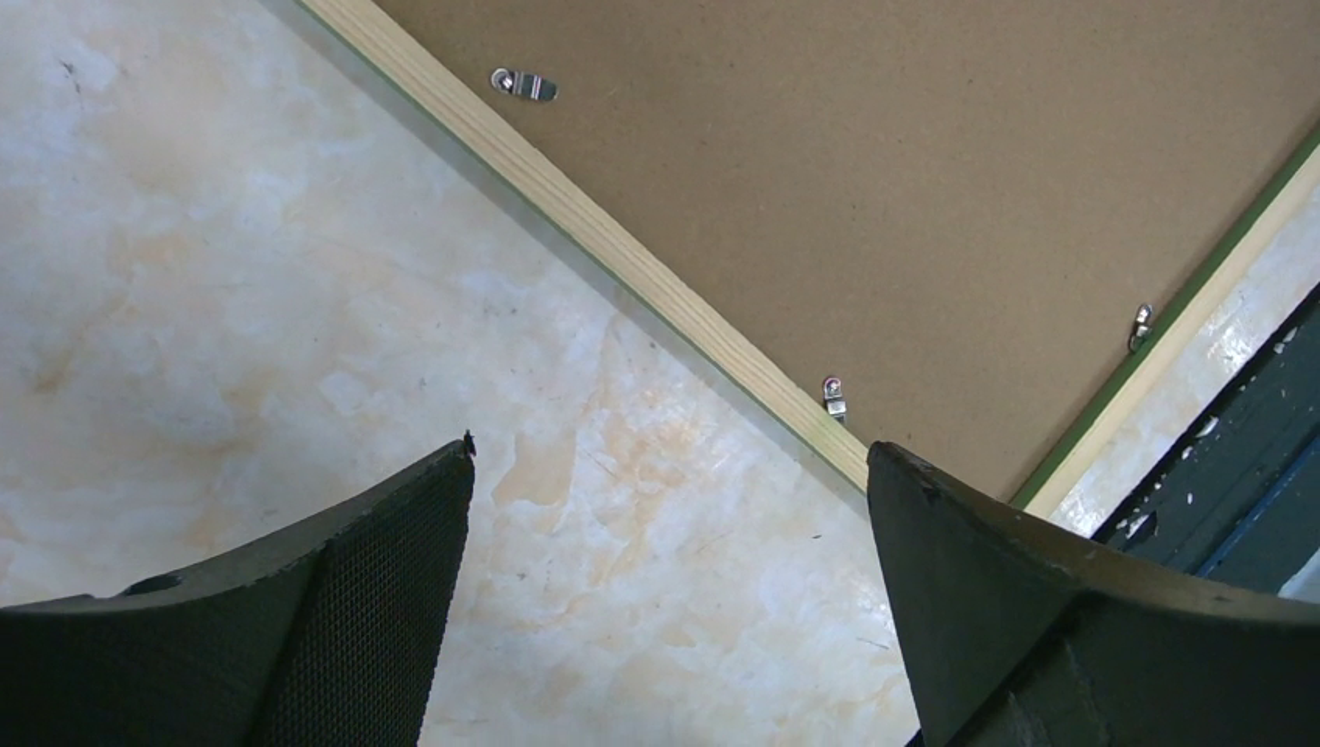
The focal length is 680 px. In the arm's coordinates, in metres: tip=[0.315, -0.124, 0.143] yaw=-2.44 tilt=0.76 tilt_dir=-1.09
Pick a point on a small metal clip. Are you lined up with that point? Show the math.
Small metal clip: at (520, 84)
Where the gripper would land if lowered vertically: (605, 381)
Gap right in the picture ≈ -0.031 m
Gap up in the picture ≈ 0.109 m
Picture right, in the arm's axes = (cos(yaw), sin(yaw)) = (cos(-2.44), sin(-2.44)) = (-0.764, -0.645)
Picture up, in the arm's axes = (-sin(yaw), cos(yaw)) = (0.645, -0.764)
Move = gap right * picture right + gap up * picture up = -0.031 * (-0.764, -0.645) + 0.109 * (0.645, -0.764) = (0.094, -0.063) m
Target = tip + move = (0.315, -0.124) + (0.094, -0.063) = (0.409, -0.187) m
Distance to move = sqrt(0.094^2 + (-0.063)^2) = 0.113 m
Lined up (within 0.02 m)? 0.113 >= 0.02, so no
